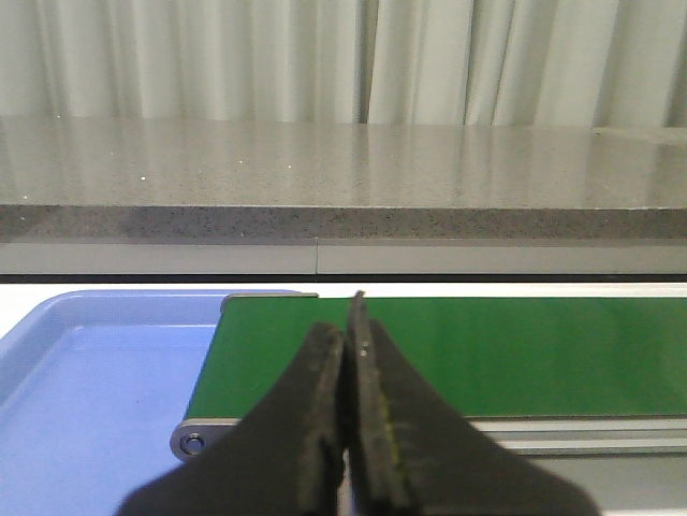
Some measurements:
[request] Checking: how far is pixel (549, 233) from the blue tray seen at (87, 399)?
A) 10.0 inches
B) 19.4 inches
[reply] B
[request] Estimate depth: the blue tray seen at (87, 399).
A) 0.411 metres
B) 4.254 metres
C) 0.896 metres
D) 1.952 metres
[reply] A
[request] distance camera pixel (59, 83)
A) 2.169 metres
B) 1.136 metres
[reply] B
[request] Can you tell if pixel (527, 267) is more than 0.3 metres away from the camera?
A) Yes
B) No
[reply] A
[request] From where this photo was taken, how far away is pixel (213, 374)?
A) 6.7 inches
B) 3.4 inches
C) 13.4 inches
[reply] C
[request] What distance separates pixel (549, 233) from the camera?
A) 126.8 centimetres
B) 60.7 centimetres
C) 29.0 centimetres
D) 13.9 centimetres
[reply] B
